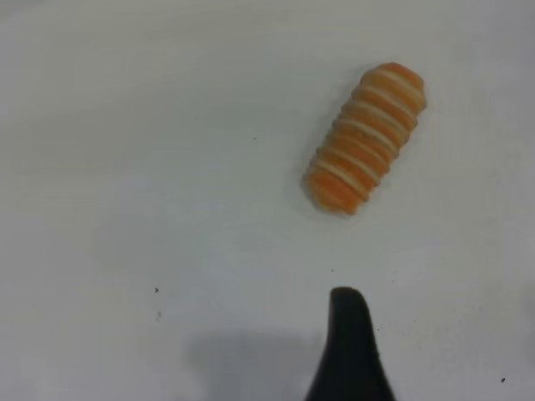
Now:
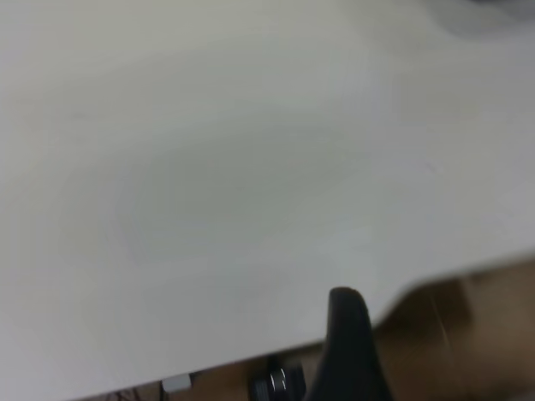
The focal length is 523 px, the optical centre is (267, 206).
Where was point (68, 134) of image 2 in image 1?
[145, 312]
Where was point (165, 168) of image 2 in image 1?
[237, 357]
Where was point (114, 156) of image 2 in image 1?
[188, 339]
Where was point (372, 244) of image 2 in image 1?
out of view
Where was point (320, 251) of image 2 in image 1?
out of view
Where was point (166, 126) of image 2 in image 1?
[241, 312]
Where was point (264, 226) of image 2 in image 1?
out of view
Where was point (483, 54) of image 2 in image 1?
out of view
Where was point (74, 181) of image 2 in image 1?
[148, 364]
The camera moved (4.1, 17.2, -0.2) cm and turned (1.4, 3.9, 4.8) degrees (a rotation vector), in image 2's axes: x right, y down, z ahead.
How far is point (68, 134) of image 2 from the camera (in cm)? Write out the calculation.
Match in image 1: (145, 312)
Lens distortion: small
With the camera's turn undone = (145, 312) rotated by (-1.4, -3.9, -4.8) degrees = (116, 339)
Disparity in y = 339 - 134 = 205 px
Pixels from centre = 339 - 206 = 133 px
Depth = (focal length * move down - pixels from centre * move ahead) / disparity = (523 * 17.2 - 133 * (-0.2)) / 205 = (8995.6 - (-26.6)) / 205 = 9022.2 / 205 = 44.0 cm
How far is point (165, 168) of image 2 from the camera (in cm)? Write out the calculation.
Match in image 1: (237, 357)
Lens distortion: small
With the camera's turn undone = (237, 357) rotated by (-1.4, -3.9, -4.8) degrees = (214, 375)
Disparity in y = 375 - 168 = 207 px
Pixels from centre = 375 - 206 = 169 px
Depth = (focal length * move down - pixels from centre * move ahead) / disparity = (523 * 17.2 - 169 * (-0.2)) / 207 = (8995.6 - (-33.8)) / 207 = 9029.4 / 207 = 43.6 cm
